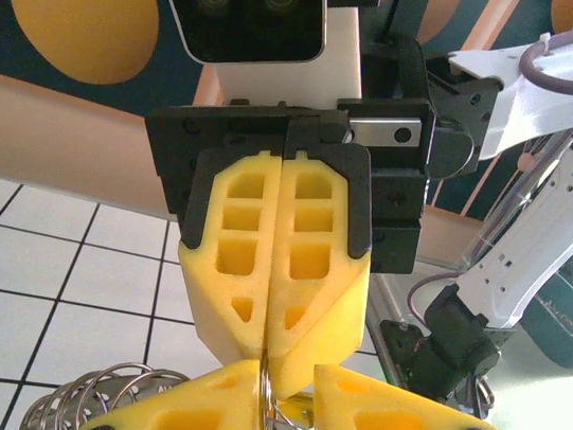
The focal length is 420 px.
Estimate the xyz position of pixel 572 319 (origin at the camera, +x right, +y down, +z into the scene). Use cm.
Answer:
(54.5, 19.9, 78.8)

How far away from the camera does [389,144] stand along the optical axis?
0.508ft

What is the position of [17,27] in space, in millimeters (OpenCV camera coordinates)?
(-347, -242, 541)

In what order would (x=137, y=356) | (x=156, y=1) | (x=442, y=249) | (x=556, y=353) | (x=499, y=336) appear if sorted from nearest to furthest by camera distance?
(x=137, y=356) → (x=499, y=336) → (x=156, y=1) → (x=556, y=353) → (x=442, y=249)

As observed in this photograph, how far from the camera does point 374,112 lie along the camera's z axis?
15.3 centimetres

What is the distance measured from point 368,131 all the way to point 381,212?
0.031 meters

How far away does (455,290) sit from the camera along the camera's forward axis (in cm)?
48.5

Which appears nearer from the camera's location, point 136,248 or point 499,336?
point 499,336

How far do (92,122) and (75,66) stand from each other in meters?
0.079

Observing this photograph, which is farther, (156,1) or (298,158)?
(156,1)

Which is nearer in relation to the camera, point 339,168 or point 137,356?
point 339,168

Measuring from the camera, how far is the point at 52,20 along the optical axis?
542 mm

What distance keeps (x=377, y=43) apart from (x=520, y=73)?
111 millimetres

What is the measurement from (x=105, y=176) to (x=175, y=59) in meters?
0.216

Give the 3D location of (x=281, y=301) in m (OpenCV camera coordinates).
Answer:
(-0.001, 0.021, 0.102)

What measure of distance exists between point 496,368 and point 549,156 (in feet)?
1.211

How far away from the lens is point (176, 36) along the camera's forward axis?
576 millimetres

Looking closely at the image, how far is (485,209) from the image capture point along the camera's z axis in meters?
0.810

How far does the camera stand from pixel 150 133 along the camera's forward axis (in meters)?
0.148

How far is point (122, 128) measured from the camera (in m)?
0.629

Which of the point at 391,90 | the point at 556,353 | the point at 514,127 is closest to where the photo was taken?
the point at 391,90

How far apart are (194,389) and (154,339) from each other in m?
0.403

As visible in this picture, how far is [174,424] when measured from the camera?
0.231ft
